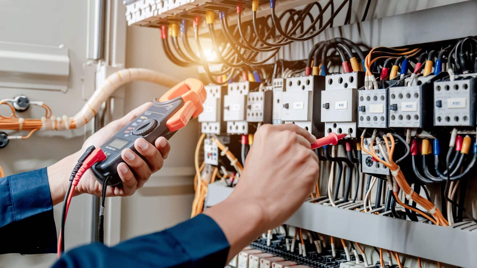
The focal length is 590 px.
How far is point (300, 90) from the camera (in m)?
1.297
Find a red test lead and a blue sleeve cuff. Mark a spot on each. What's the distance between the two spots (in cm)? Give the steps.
Red test lead: pixel (328, 140), depth ≈ 101.6 cm
Blue sleeve cuff: pixel (202, 241), depth ≈ 77.0 cm
Offset in the image plane ≈ 23.9 cm
Depth offset = 101.6 - 77.0 = 24.6 cm
Total distance = √(offset in the image plane² + depth offset²) = √(23.9² + 24.6²) = 34.3 cm
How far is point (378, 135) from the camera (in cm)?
116.2
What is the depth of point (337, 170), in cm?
140.0
